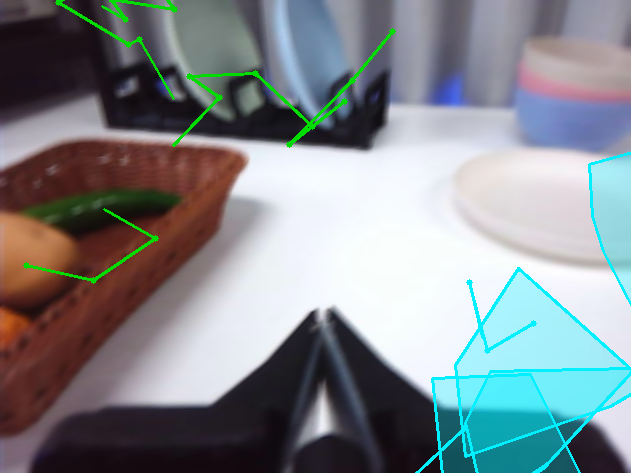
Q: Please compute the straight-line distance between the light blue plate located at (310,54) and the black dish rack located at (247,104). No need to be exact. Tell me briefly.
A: 12 cm
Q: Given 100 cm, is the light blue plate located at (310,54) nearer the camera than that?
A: yep
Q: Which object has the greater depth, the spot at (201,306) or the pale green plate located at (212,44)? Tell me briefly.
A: The pale green plate located at (212,44) lies farther out.
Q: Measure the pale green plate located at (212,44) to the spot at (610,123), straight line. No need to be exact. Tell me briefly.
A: Best guess: 51 cm.
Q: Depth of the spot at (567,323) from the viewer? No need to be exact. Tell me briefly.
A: Approximately 29 cm.
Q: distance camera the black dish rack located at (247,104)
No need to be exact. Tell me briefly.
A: 66 cm, roughly.
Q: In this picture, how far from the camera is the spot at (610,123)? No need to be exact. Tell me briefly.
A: Depth: 48 cm.
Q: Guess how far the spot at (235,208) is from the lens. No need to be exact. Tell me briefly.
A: Looks like 44 cm.
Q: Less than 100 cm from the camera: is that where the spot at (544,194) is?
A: yep
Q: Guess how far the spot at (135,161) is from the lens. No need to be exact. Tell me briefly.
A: Around 42 cm.
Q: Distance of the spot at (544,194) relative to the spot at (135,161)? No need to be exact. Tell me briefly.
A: 39 cm or so.
